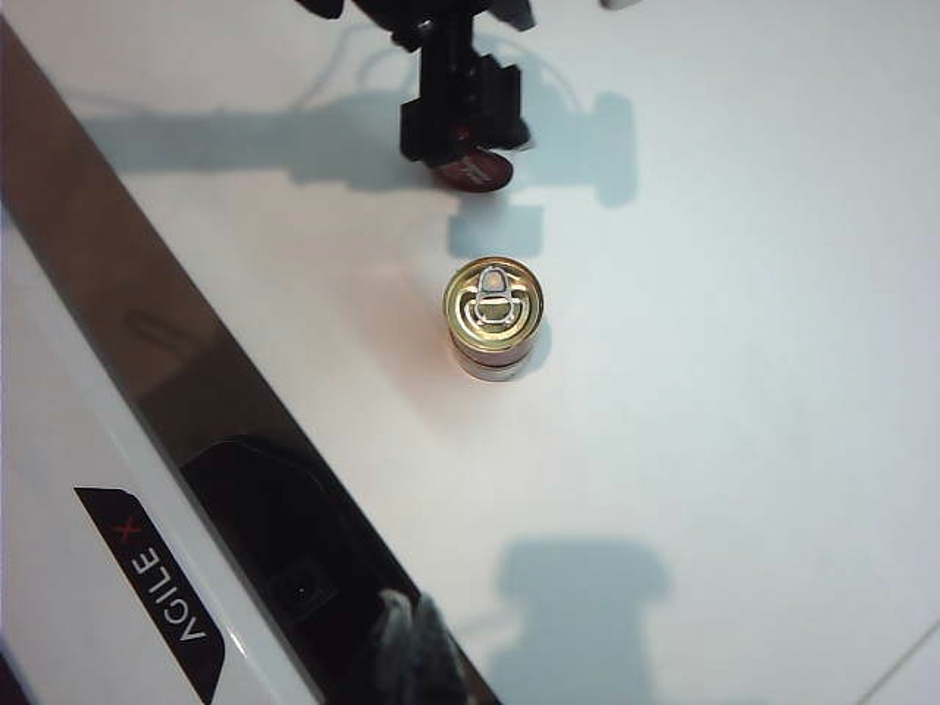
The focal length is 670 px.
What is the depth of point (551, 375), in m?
0.420
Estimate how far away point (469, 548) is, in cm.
39.3
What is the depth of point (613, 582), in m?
0.388
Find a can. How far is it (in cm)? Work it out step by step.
Position in the image: (494, 301)
Edge pixels: (447, 319), (541, 319)
Size in the image = 541 − 447 = 94 px
True size ≈ 5.0 cm
Depth = focal length × true size ÷ size in the image = 670 × 5.0 ÷ 94 = 35.6 cm
